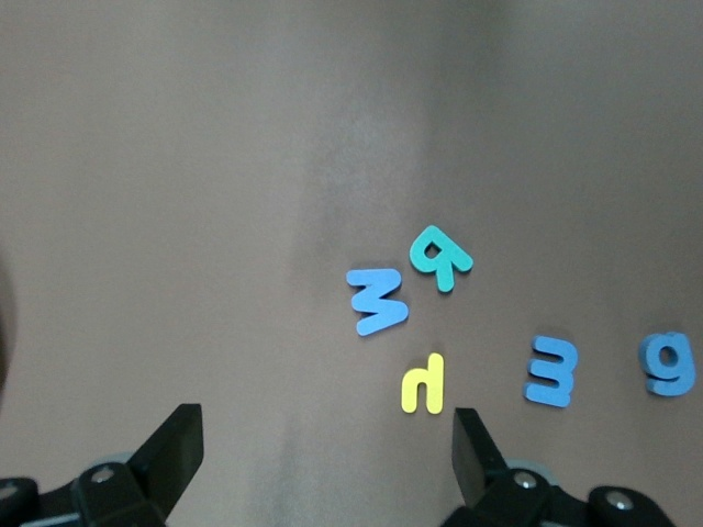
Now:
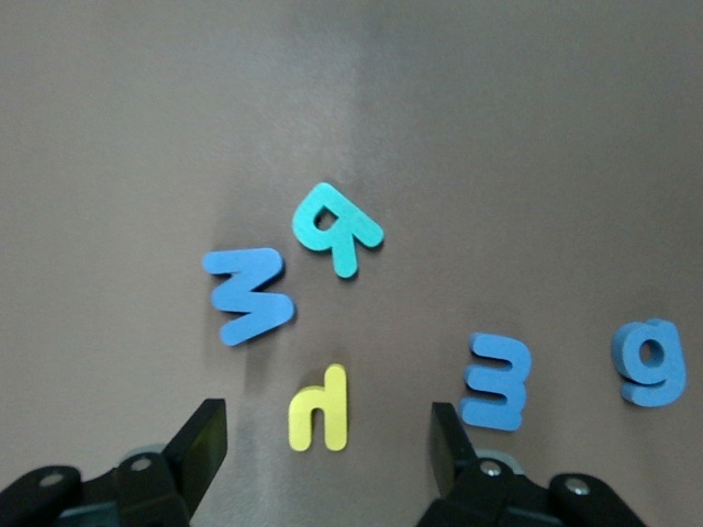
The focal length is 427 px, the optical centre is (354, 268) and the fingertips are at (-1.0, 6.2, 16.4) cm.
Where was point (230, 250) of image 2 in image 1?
[365, 270]
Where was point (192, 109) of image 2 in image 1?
[339, 171]
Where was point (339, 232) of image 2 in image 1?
[442, 260]
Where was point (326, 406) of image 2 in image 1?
[428, 381]
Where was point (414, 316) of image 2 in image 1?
[492, 321]
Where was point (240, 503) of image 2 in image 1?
[361, 449]
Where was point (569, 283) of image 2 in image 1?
[607, 303]
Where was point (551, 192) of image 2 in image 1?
[594, 237]
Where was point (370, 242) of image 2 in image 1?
[463, 267]
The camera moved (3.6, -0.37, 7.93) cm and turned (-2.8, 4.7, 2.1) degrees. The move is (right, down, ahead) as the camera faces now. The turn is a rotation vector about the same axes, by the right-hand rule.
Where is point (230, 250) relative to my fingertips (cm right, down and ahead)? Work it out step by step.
Match in image 1: (365, 270)
Lens distortion: small
Corrected for the turn = (365, 270) rotated by (2.8, -4.7, -2.1) degrees = (330, 249)
Parallax in x = 330 - 230 = 100 px
Pixels from centre = 330 - 354 = -24 px
Depth = (focal length · move right - pixels from centre · move ahead) / parallax = (427 · 3.6 - (-24) · 7.93) / 100 = (1537.2 - (-190.32)) / 100 = 1727.52 / 100 = 17.3 cm
Right of the camera = (x - centre x) · depth / focal length = (230 - 354) · 17.3 / 427 = -5.0 cm
Down from the camera = (y - centre y) · depth / focal length = (250 - 268) · 17.3 / 427 = -0.7 cm
Offset = (right, down, depth) - fingertips = (-5.0, -0.7, 17.3) - (-1.0, 6.2, 16.4) = (-4.0, -6.9, 0.9) cm
Would closing now pinch that exact spot? no
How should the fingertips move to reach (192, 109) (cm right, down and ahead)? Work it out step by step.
Match in image 1: (339, 171)
Lens distortion: small
Corrected for the turn = (339, 171) rotated by (2.8, -4.7, -2.1) degrees = (299, 149)
Parallax in x = 299 - 192 = 107 px
Pixels from centre = 299 - 354 = -55 px
Depth = (focal length · move right - pixels from centre · move ahead) / parallax = (427 · 3.6 - (-55) · 7.93) / 107 = (1537.2 - (-436.15)) / 107 = 1973.35 / 107 = 18.4 cm
Right of the camera = (x - centre x) · depth / focal length = (192 - 354) · 18.4 / 427 = -7.0 cm
Down from the camera = (y - centre y) · depth / focal length = (109 - 268) · 18.4 / 427 = -6.9 cm
Offset = (right, down, depth) - fingertips = (-7.0, -6.9, 18.4) - (-1.0, 6.2, 16.4) = (-6.0, -13.1, 2.0) cm
Would closing now pinch that exact spot? no
